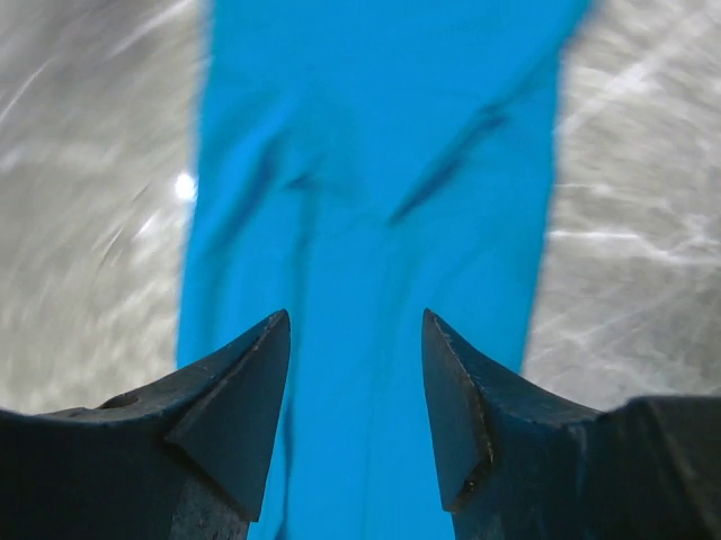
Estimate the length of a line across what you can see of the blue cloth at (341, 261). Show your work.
True size ≈ 24.2 cm
Edge pixels: (188, 246), (535, 281)
Apparent size = sqrt((535 - 188)^2 + (281 - 246)^2) = 349 px
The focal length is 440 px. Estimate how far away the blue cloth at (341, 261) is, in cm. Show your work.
Distance = focal length * true size / apparent size = 440 * 24.2 / 349 = 30.5 cm
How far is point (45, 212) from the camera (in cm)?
35.1
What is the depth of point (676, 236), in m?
0.255
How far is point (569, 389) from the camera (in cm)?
28.1
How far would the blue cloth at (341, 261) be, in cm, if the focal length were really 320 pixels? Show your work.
Distance = focal length * true size / apparent size = 320 * 24.2 / 349 = 22.2 cm
